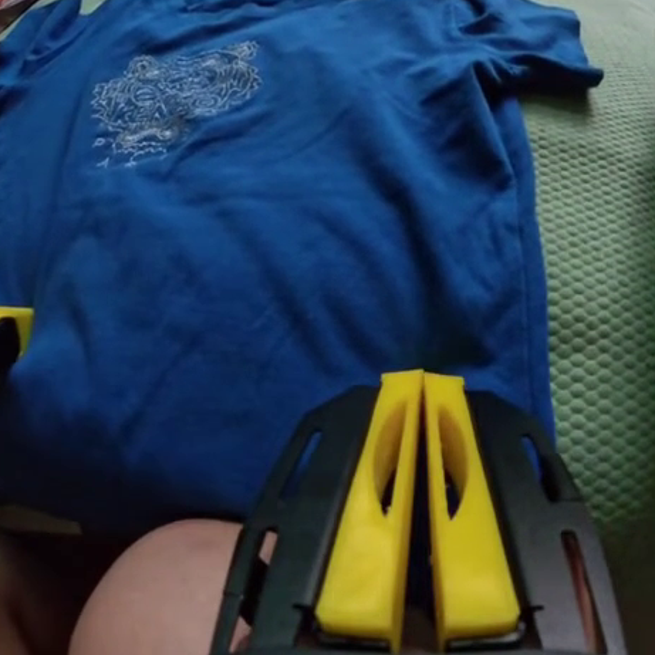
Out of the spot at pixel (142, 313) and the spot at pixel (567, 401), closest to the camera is the spot at pixel (567, 401).
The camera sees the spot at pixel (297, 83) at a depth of 31 cm.
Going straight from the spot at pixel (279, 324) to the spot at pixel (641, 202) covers 26 cm.
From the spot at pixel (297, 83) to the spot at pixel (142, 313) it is 22 cm.
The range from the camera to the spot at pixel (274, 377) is 21 cm.
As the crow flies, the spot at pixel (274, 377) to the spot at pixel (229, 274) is 7 cm.
